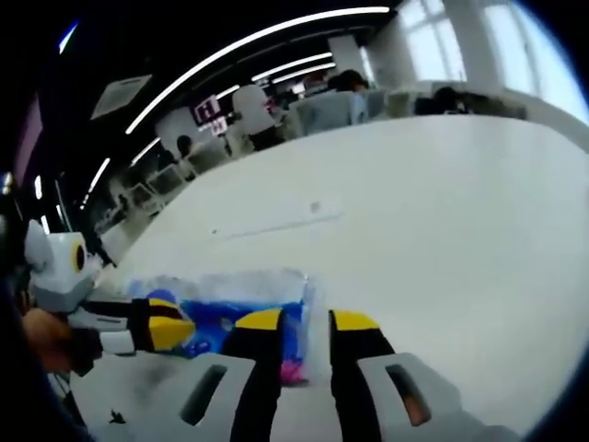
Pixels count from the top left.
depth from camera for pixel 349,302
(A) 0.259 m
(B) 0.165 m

(B) 0.165 m

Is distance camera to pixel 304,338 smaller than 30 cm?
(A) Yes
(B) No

(A) Yes

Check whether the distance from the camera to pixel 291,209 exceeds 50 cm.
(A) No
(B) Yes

(A) No

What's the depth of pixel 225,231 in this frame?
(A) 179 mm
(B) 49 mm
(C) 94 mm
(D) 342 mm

(D) 342 mm

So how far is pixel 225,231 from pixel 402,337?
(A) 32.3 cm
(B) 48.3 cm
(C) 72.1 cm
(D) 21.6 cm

(A) 32.3 cm

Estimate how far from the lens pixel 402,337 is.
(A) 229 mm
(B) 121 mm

(B) 121 mm

